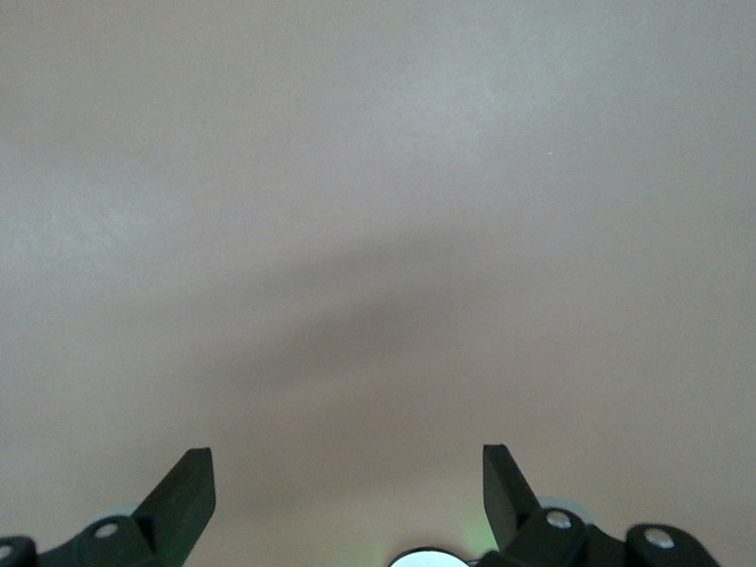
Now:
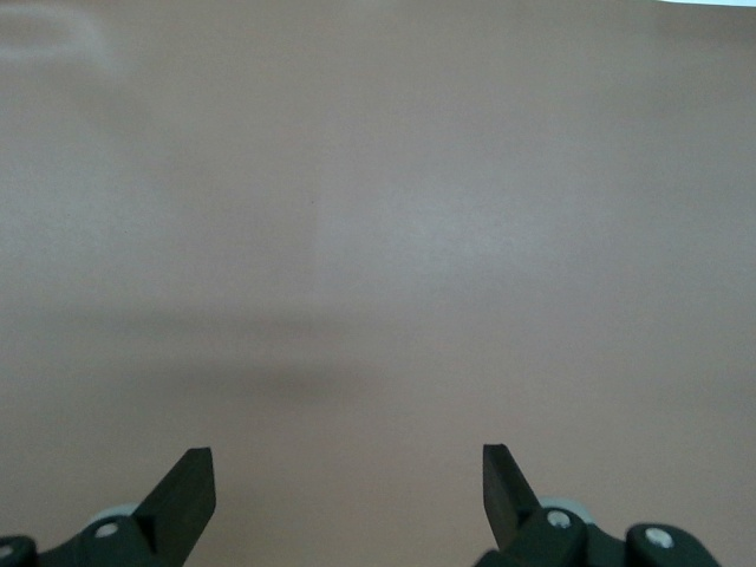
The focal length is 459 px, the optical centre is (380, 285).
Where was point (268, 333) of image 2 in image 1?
[218, 265]
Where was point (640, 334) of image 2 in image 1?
[604, 138]
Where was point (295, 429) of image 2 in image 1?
[278, 347]
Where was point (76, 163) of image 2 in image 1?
out of view
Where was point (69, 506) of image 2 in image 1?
[117, 466]
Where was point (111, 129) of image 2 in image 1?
out of view
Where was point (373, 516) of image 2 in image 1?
[380, 404]
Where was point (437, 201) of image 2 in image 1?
[331, 67]
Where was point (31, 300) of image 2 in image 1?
[3, 305]
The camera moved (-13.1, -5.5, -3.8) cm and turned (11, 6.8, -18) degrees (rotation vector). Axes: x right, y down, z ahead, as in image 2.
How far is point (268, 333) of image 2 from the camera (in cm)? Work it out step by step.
In image 1: (218, 265)
Lens distortion: small
Without the rotation = (218, 265) rotated by (-11, -6.8, 18) degrees = (156, 293)
Disparity in x = 156 − 268 = -112 px
Pixels from centre = 156 − 380 = -224 px
Depth = (focal length × move right − pixels from centre × move ahead) ÷ disparity = (459 × (-13.1) − (-224) × (-3.8)) ÷ (-112) = (-6012.9 − 851.2) ÷ (-112) = -6864.1 ÷ (-112) = 61.3 cm
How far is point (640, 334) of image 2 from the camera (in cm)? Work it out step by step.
In image 1: (604, 138)
Lens distortion: small
Without the rotation = (604, 138) rotated by (-11, -6.8, 18) degrees = (554, 296)
Disparity in x = 554 − 640 = -86 px
Pixels from centre = 554 − 380 = 174 px
Depth = (focal length × move right − pixels from centre × move ahead) ÷ disparity = (459 × (-13.1) − 174 × (-3.8)) ÷ (-86) = (-6012.9 − (-661.2)) ÷ (-86) = -5351.7 ÷ (-86) = 62.2 cm
